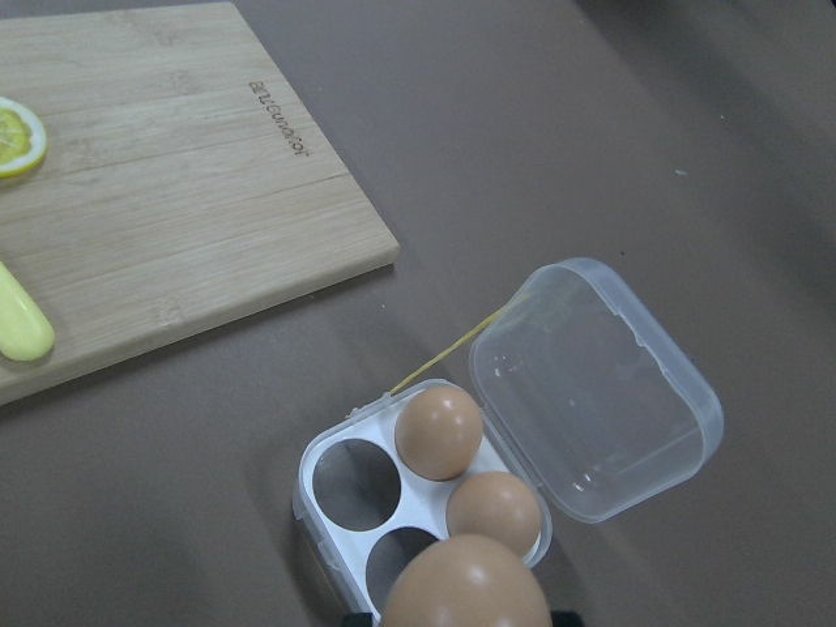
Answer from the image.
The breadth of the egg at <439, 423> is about 4.0 cm.
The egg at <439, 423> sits 28.0 cm from the camera.
